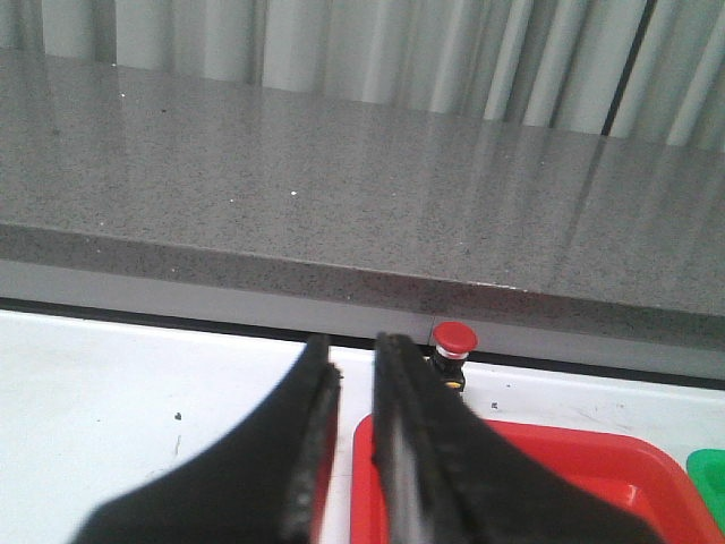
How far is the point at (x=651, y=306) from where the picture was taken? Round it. 21 in.
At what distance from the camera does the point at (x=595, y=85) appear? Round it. 43 in.
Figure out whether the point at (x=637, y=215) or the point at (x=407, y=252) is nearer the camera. The point at (x=407, y=252).
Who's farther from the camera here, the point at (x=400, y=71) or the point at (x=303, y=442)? The point at (x=400, y=71).
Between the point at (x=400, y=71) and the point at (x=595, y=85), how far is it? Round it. 15 in.
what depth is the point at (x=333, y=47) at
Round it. 43 in.
